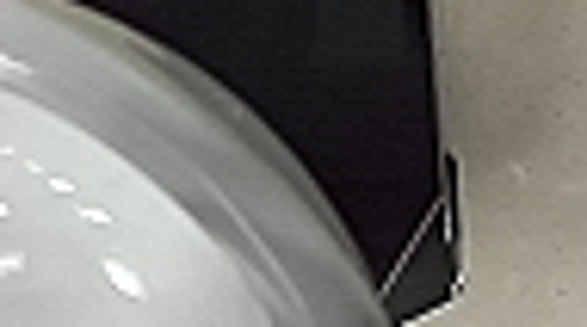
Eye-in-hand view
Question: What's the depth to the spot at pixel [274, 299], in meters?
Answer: 0.145 meters

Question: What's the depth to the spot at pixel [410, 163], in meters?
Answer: 0.409 meters

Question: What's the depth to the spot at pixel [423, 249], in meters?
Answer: 0.401 meters

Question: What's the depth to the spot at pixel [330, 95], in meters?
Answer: 0.425 meters

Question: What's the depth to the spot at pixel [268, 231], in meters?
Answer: 0.144 meters

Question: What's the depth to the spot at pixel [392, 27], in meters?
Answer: 0.429 meters

